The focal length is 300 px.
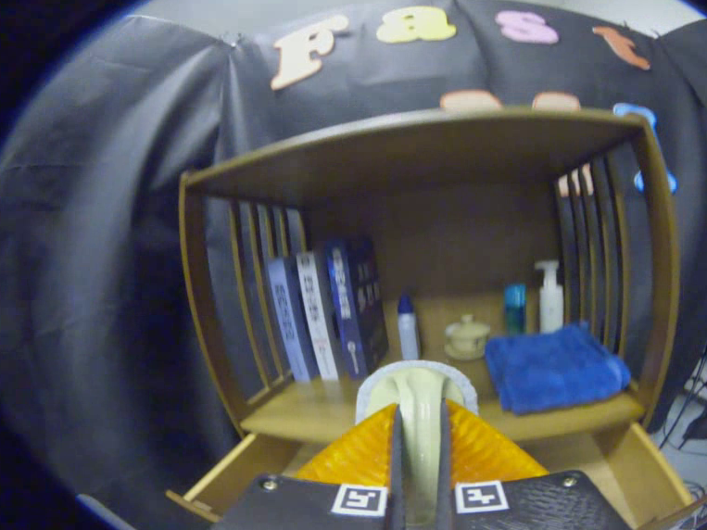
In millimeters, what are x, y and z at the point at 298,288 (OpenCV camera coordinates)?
(-95, 44, 514)

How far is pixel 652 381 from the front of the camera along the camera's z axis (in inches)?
7.05

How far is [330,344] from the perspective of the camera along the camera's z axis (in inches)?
19.59

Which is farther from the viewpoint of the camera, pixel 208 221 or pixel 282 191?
pixel 208 221

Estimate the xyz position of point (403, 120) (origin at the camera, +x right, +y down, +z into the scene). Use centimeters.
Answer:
(3.8, -15.3, 24.8)

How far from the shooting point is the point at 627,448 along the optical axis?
0.569 feet

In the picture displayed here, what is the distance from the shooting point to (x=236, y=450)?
31.4 centimetres

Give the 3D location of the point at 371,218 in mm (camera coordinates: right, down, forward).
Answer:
(34, -110, 619)

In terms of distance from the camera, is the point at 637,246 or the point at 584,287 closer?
the point at 584,287

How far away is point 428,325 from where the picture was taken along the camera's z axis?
59.2 centimetres

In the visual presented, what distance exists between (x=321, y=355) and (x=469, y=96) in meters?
0.705

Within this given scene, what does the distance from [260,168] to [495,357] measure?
16.60 inches

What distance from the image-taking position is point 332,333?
1.663ft

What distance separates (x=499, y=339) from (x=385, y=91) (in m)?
0.686

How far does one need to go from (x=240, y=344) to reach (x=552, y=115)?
83.1 centimetres

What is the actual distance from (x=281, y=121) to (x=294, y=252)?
429 millimetres

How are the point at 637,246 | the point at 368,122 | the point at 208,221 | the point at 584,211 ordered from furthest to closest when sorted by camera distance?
the point at 208,221 > the point at 637,246 > the point at 584,211 > the point at 368,122

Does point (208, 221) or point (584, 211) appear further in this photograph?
point (208, 221)

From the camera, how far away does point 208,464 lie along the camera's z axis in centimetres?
64.6

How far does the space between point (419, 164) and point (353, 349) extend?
34.3 cm

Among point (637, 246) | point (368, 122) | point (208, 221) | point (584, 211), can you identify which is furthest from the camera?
point (208, 221)

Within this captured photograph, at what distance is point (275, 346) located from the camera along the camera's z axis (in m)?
0.489

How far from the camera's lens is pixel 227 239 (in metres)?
0.746
